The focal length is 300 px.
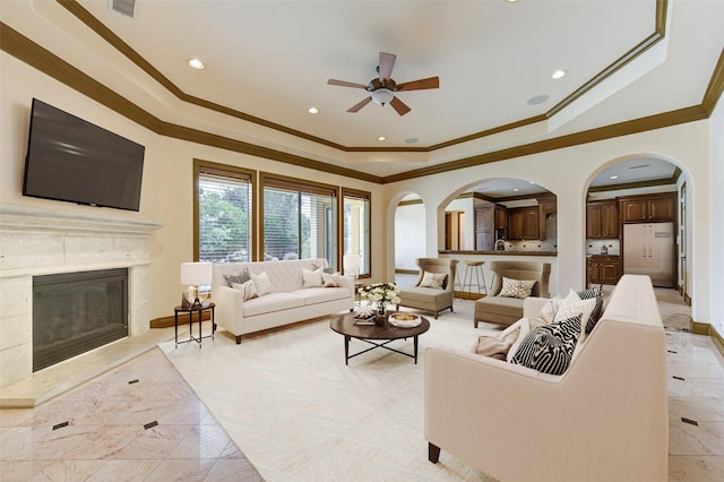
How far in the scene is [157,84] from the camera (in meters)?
3.68

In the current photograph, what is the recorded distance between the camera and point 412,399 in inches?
95.0

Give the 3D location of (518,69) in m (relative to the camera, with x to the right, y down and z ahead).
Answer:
(1.78, -1.95, 3.40)

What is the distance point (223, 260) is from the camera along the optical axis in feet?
16.2

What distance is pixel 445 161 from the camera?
20.5 ft

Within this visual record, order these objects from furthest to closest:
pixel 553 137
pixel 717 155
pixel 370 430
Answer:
pixel 553 137 → pixel 717 155 → pixel 370 430

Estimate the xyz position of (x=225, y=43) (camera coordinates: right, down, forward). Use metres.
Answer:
(-1.36, -1.97, 2.97)

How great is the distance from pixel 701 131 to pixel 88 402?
718 centimetres

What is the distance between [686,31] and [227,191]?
5.63m

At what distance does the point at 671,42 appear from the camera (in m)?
2.56

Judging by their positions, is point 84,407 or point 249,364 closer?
point 84,407

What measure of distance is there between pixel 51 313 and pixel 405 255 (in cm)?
954

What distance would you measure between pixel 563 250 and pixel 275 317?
4622mm

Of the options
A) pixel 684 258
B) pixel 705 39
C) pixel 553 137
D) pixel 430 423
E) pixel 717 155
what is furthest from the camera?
pixel 684 258

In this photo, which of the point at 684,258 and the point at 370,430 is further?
the point at 684,258

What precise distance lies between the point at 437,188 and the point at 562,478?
5.85m

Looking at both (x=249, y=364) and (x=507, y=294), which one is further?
(x=507, y=294)

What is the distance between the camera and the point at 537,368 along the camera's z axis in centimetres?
138

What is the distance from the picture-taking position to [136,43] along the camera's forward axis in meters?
2.99

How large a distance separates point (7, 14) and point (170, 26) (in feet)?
3.62

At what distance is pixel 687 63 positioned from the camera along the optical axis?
2865 millimetres

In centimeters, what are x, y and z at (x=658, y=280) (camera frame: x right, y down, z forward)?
(756, 99, 760)

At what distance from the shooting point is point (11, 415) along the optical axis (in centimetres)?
222
